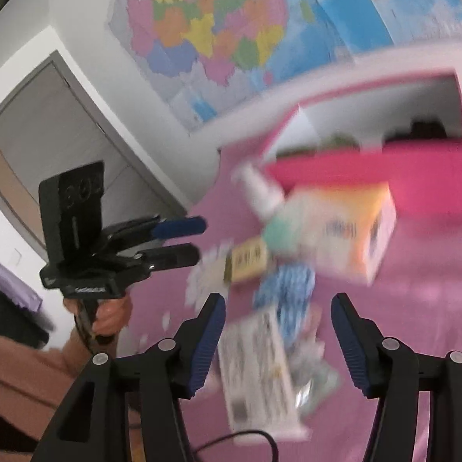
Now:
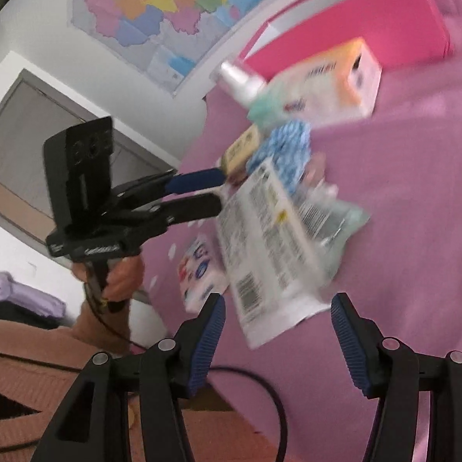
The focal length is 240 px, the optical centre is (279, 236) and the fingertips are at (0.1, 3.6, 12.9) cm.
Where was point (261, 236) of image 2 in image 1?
[257, 380]
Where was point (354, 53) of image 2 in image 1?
[374, 216]
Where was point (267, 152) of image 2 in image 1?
[273, 295]
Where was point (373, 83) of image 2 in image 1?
[384, 239]
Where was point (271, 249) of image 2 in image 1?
[264, 392]
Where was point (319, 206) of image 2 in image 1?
[307, 363]
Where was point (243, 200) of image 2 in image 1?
[246, 340]
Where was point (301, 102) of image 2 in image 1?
[315, 253]
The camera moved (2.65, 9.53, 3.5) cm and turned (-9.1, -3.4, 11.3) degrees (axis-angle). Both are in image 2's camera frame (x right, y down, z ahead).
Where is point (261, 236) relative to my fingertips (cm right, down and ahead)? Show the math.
Match in image 1: (257, 380)
Lens distortion: too large to triangulate
Depth by eye ≈ 17.2 cm
Right of the camera = (x - centre x) * depth / focal length = (261 - 279) * 17.2 / 240 = -1.3 cm
Down from the camera = (y - centre y) * depth / focal length = (236 - 236) * 17.2 / 240 = 0.0 cm
From the fingertips = (right, down, depth) - fingertips = (-1.3, 0.0, 17.2) - (0.1, 3.6, 12.9) = (-1.4, -3.6, 4.3) cm
If I closed now, would that point be between the fingertips? no
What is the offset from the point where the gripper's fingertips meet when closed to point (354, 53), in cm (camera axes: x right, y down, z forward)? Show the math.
Match in image 1: (374, 216)
Lens distortion: too large to triangulate
Depth by eye ≈ 16.9 cm
Right of the camera ≈ 7.1 cm
Down from the camera ≈ -17.4 cm
From the fingertips = (right, down, depth) - fingertips = (7.1, -17.4, 16.9) - (0.1, 3.6, 12.9) = (7.0, -21.0, 4.0) cm
If I closed now, would that point be between the fingertips? no
